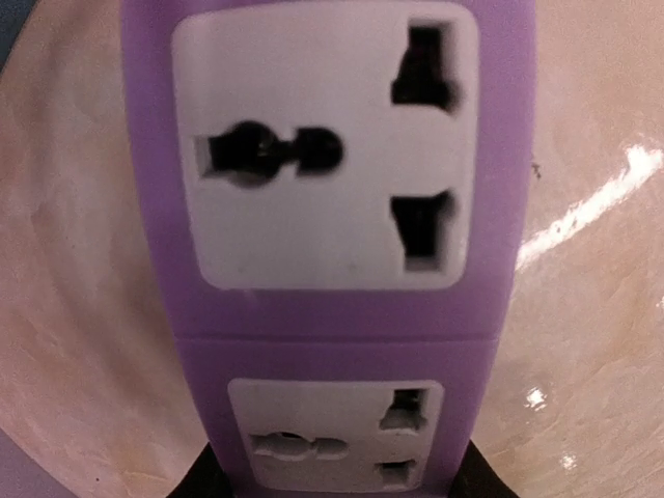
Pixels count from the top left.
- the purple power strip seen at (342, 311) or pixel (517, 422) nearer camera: the purple power strip seen at (342, 311)
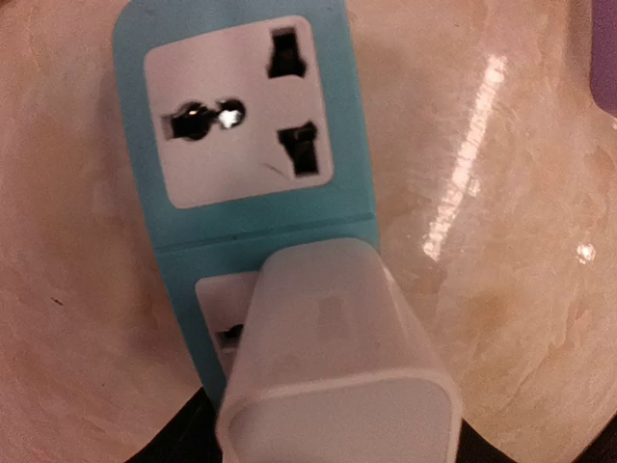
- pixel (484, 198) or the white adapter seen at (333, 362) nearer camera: the white adapter seen at (333, 362)
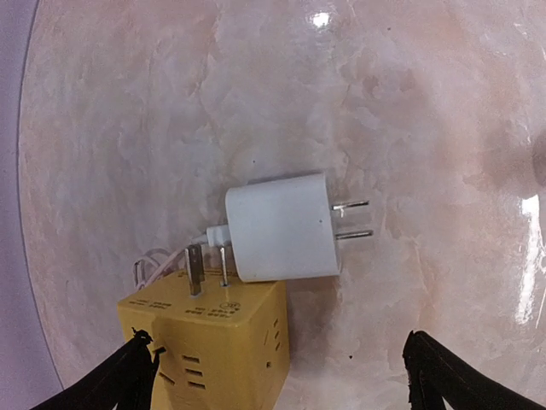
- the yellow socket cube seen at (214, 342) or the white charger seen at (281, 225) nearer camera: the yellow socket cube
